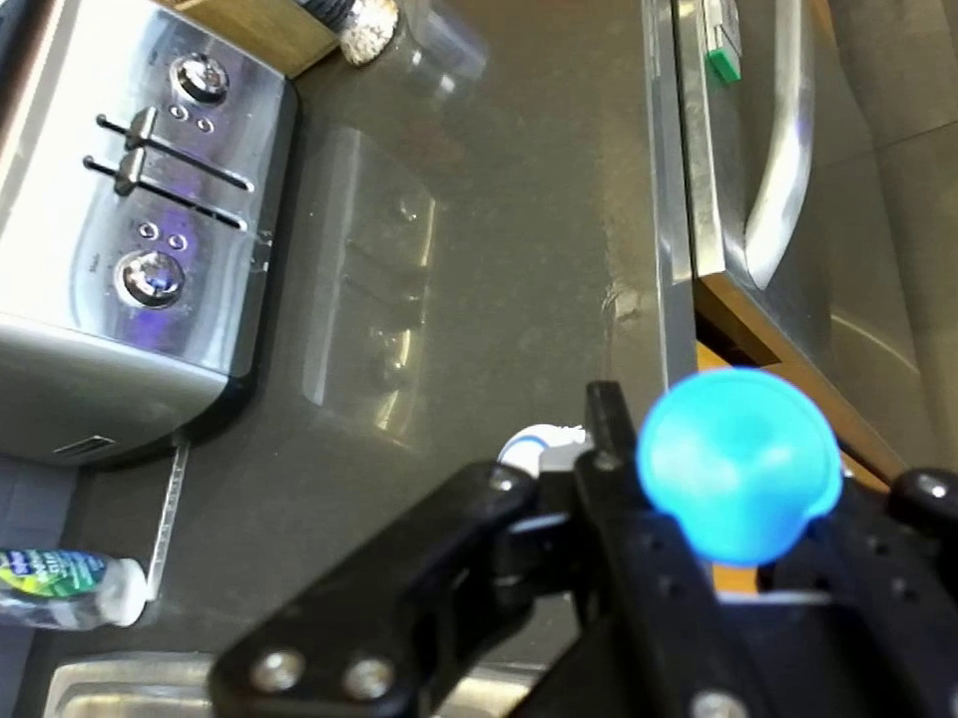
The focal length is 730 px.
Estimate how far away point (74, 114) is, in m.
0.471
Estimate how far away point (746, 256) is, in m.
0.417
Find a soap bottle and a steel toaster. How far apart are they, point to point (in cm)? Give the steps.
Soap bottle: at (32, 589), depth ≈ 47.9 cm
Steel toaster: at (128, 225), depth ≈ 47.0 cm
Offset across the image ≈ 24.6 cm
Depth offset = 47.9 - 47.0 = 0.9 cm
Distance = sqrt(offset across the image^2 + depth offset^2) = sqrt(24.6^2 + 0.9^2) = 24.6 cm
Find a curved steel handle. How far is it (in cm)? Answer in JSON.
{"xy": [783, 161], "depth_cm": 42.7}
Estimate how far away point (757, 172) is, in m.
0.466
